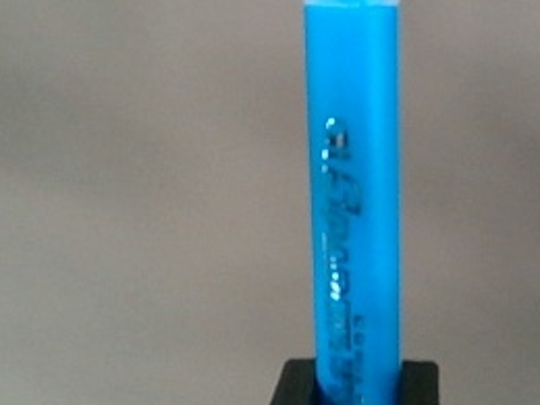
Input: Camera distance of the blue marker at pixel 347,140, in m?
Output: About 0.124 m.
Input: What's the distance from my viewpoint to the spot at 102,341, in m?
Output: 0.311 m.
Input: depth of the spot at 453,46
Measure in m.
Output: The camera is 0.250 m from the spot at 453,46.
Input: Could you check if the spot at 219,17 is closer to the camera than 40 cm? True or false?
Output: True.
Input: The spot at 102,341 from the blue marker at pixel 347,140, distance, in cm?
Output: It's about 20.9 cm.
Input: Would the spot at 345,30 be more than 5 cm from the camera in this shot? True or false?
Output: True.
